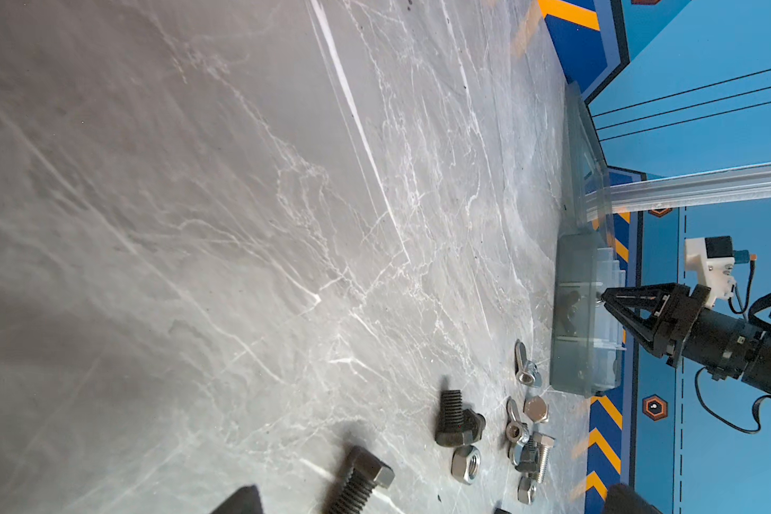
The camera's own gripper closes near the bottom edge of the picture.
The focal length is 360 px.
Estimate how much forward motion is left before the fingertips draw level with the black screw at (370, 473). Measure in inches. Round it. Leave out the unit.
2

does the gripper need to shift left to line up with the black screw at (370, 473)
(Y/N)
Y

how far in front of the tool tip is the silver nut at (466, 462), along the approach
Measure in inches. Round it. Leave out the unit.
5

which way to nudge the arm for the silver nut at (466, 462), left or right
right

